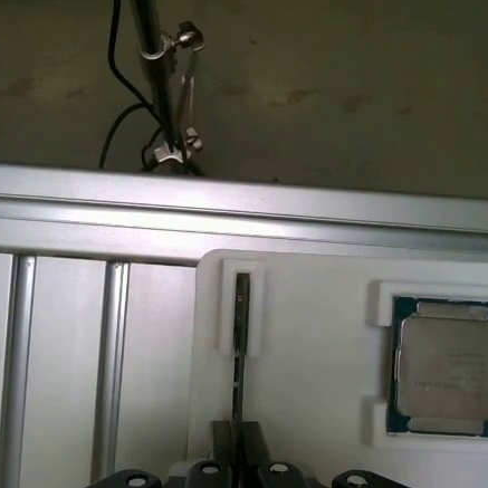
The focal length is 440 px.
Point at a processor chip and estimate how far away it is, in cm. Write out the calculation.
Position in the image: (448, 378)
Edges: (445, 433), (452, 301)
Size in pixels = √((452 - 445)² + (433 - 301)²) = 132 px
Physical size ≈ 5.0 cm
Distance from the camera = focal length · physical size / size in pixels = 440 · 5.0 / 132 = 16.7 cm
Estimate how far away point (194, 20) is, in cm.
108.6
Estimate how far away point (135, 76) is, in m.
1.063
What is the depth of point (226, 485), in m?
0.100
